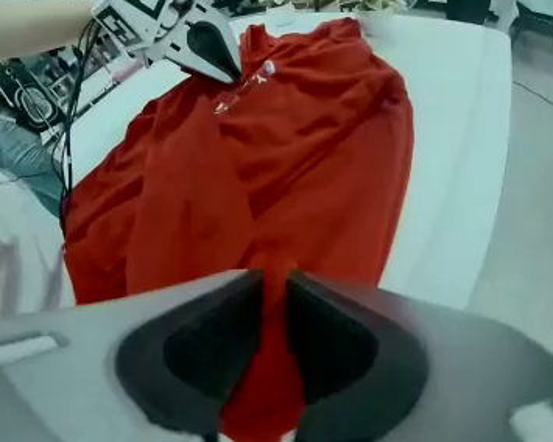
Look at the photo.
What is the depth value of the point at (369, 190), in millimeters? 170 millimeters
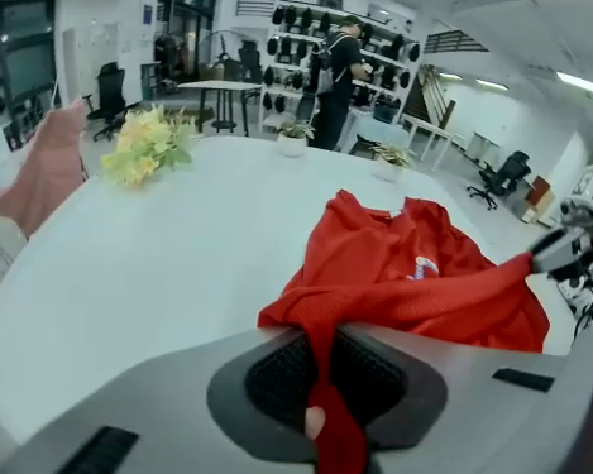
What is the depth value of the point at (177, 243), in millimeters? 211 millimeters
